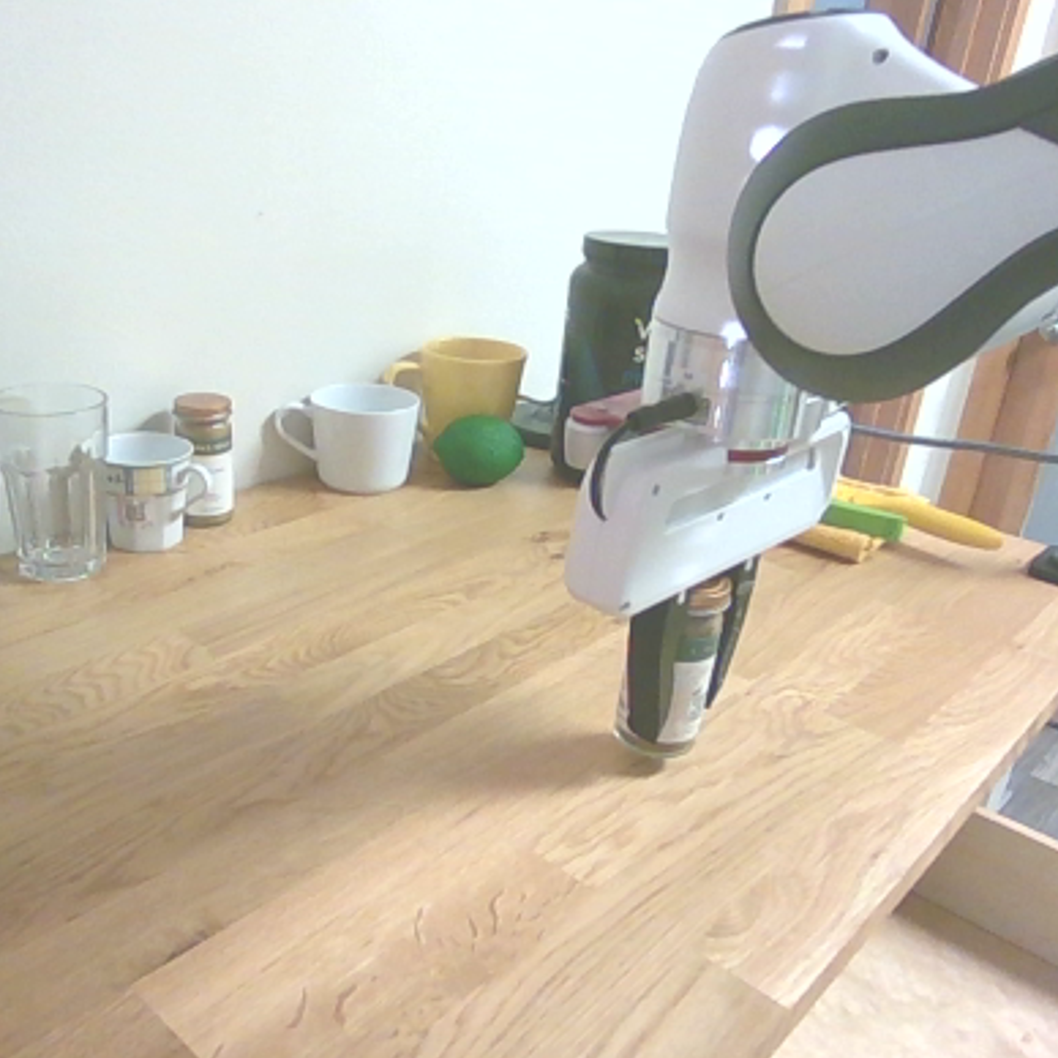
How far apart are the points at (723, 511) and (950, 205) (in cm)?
21.7
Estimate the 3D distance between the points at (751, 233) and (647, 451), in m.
0.125
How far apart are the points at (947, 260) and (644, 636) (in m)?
0.271
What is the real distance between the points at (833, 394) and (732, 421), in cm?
10.5
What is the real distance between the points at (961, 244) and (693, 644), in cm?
31.8
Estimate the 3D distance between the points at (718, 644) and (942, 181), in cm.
31.7
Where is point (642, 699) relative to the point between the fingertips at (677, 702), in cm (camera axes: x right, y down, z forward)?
-2.5, -0.4, -1.9
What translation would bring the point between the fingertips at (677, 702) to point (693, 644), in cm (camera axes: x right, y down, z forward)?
1.1, -3.3, 0.5
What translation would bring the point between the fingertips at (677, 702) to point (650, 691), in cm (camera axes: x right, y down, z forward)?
-2.2, -0.9, -2.7
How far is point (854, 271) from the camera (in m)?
0.350
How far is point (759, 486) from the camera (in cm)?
54.8
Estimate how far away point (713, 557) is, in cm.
54.2
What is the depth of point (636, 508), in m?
0.480
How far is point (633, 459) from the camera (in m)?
0.481
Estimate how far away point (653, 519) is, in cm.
49.1
